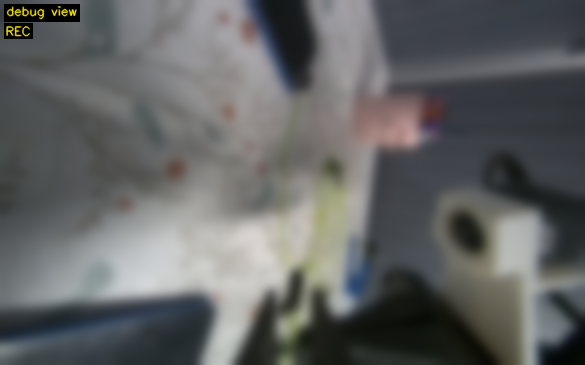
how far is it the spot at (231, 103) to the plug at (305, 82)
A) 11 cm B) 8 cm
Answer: A)
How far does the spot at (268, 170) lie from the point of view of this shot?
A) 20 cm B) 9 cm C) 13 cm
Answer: A)
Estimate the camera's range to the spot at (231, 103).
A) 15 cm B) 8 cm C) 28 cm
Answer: A)
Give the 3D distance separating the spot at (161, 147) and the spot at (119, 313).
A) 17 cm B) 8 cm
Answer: B)
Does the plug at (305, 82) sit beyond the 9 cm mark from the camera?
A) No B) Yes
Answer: B)
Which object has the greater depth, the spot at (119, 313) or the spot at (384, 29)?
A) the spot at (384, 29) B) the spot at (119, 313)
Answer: A)
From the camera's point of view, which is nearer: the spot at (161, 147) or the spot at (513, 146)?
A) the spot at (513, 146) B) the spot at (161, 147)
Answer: B)
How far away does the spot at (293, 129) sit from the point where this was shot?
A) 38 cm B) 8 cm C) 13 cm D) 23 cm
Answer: D)
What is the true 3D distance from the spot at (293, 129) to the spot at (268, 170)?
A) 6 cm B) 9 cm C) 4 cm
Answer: A)
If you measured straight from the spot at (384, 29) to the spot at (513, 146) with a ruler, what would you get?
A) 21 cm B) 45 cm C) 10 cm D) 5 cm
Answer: B)
